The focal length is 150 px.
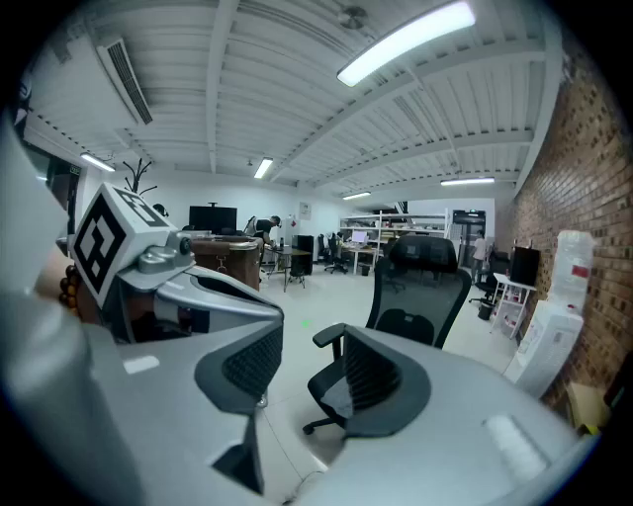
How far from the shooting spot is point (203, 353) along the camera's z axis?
0.196ft

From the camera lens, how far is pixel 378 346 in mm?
66

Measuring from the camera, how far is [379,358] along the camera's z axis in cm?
6.1

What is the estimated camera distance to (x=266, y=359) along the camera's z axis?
91 mm

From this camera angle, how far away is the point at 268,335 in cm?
9.4

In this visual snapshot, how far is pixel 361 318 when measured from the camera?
8.427ft

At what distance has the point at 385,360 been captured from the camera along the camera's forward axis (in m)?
0.058

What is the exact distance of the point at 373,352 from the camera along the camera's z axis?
6.6 centimetres

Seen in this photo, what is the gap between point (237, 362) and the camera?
0.225ft

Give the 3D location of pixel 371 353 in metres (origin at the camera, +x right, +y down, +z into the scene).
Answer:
(0.029, 0.054, 0.067)
